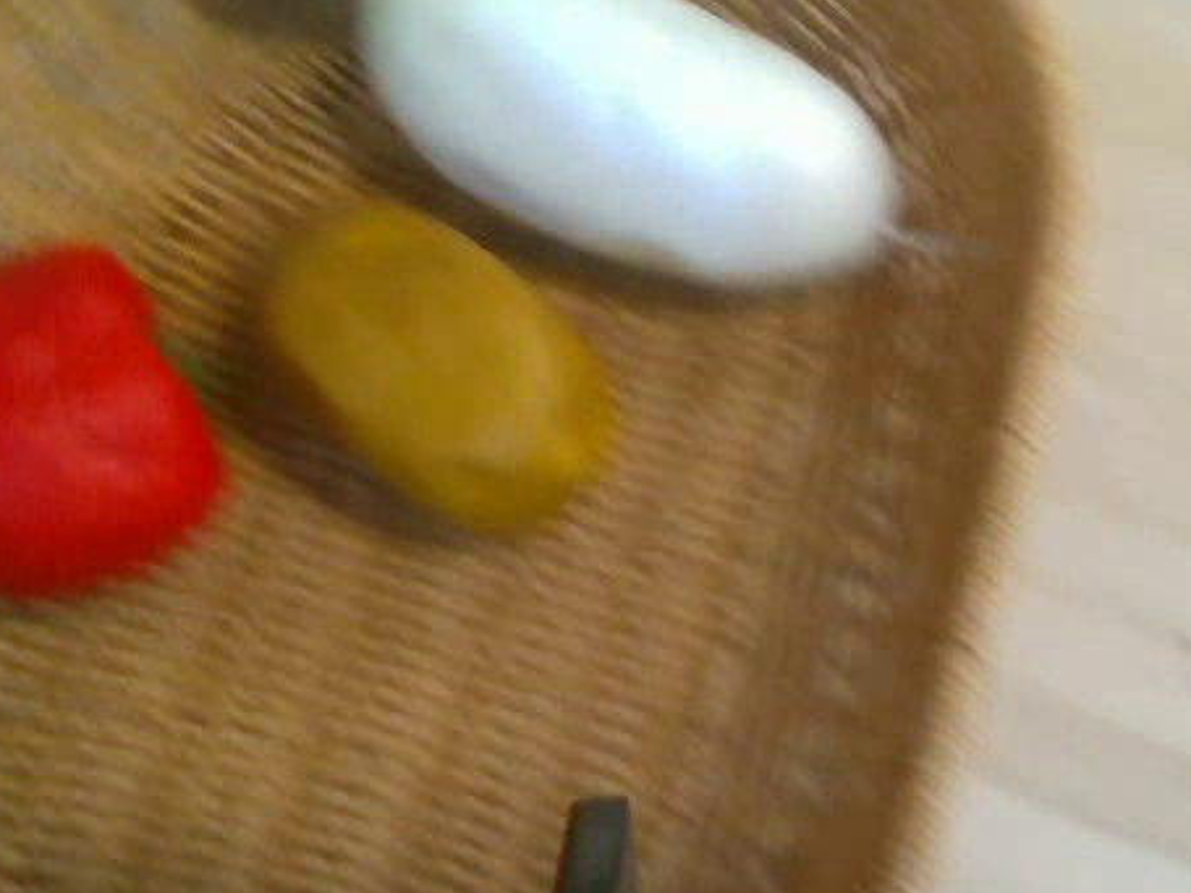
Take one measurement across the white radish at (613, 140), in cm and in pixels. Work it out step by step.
Real span ≈ 5.8 cm
Opposite edges: (563, 241), (683, 0)
Apparent span = √((683 - 563)² + (241 - 0)²) = 269 px
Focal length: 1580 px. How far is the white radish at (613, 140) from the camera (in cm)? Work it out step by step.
Distance from the camera = focal length × real span / apparent span = 1580 × 5.8 / 269 = 34.1 cm
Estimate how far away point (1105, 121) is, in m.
0.402
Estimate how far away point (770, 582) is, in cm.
36.5
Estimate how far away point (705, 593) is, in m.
0.365
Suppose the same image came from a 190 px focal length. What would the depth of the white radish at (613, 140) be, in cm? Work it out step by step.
Distance from the camera = focal length × real span / apparent span = 190 × 5.8 / 269 = 4.1 cm
